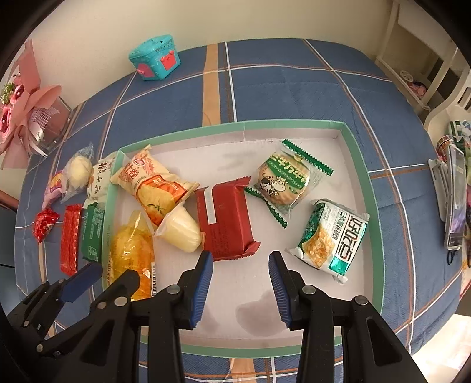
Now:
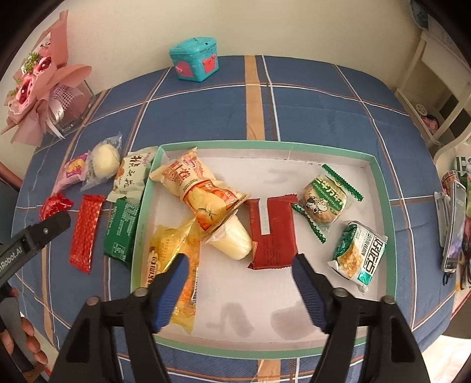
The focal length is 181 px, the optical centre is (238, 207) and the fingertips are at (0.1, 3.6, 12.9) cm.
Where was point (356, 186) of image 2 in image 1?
[322, 159]
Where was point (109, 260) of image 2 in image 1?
[90, 263]
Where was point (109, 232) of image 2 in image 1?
[84, 237]
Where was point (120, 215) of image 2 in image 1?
[91, 220]
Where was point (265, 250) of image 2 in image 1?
[213, 240]
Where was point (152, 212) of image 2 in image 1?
[118, 213]
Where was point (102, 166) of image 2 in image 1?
[75, 178]
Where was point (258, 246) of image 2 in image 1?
[206, 237]
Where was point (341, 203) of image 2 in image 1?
[302, 180]
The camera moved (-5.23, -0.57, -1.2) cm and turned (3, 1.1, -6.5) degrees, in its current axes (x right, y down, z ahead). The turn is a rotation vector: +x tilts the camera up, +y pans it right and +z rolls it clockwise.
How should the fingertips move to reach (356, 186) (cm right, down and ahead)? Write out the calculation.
Same point in image 1: (322, 159)
Lens distortion: too large to triangulate
Depth by eye: about 20.4 cm
Right of the camera: about 15.7 cm
Down from the camera: about -2.8 cm
From the fingertips = (right, down, depth) - fingertips = (15.7, -2.8, 20.4) - (0.1, 3.6, 12.9) = (15.6, -6.4, 7.5) cm
Between the fingers? no
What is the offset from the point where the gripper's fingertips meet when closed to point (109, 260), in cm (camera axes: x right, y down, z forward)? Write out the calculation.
Same point in image 1: (90, 263)
Lens distortion: too large to triangulate
Depth by eye: about 19.1 cm
Right of the camera: about -17.3 cm
Down from the camera: about 7.1 cm
From the fingertips = (right, down, depth) - fingertips = (-17.3, 7.1, 19.1) - (0.1, 3.6, 12.9) = (-17.4, 3.5, 6.2) cm
Between the fingers? no
